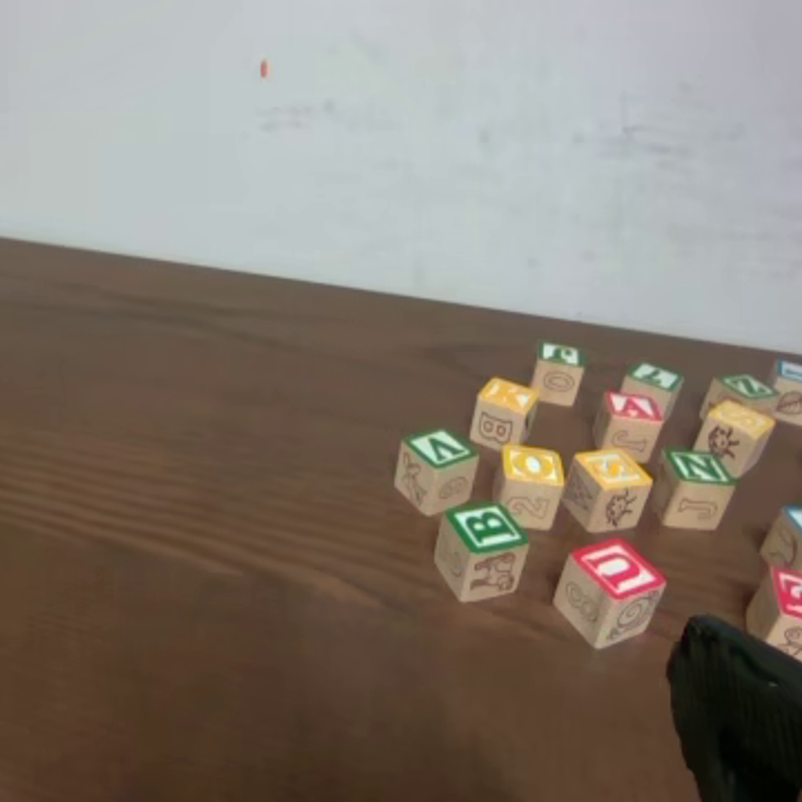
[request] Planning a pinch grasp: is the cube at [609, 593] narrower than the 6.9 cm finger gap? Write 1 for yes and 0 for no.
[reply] 1
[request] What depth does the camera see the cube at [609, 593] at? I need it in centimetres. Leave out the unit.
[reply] 29.5
